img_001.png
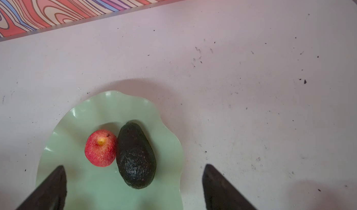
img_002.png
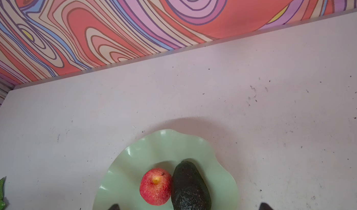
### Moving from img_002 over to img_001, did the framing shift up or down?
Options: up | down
down

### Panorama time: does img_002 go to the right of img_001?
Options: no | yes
no

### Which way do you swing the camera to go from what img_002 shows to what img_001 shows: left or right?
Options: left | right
right

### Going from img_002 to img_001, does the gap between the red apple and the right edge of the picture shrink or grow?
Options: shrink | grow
grow

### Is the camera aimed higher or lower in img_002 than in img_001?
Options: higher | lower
higher

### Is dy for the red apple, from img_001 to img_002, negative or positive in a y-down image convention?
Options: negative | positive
positive

